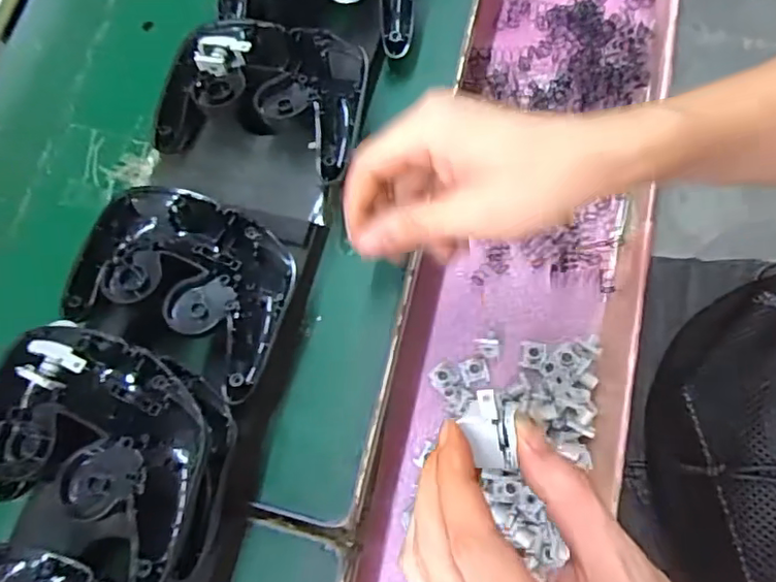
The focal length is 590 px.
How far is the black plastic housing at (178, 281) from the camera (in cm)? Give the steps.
Edge pixels: (89, 234), (277, 332)
Actual span ~ 13.3 cm
Span in pixels = sqrt((277 - 89)**2 + (332 - 234)**2) = 212 px
Distance from the camera = focal length * actual span / span in pixels = 590 * 13.3 / 212 = 37.0 cm
